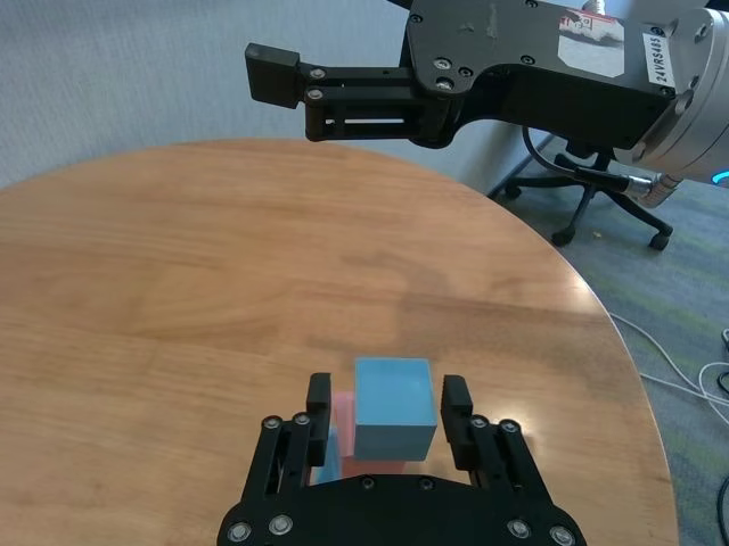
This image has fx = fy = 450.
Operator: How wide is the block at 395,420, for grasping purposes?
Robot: approx. 0.028 m
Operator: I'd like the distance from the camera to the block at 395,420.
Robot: approx. 0.158 m
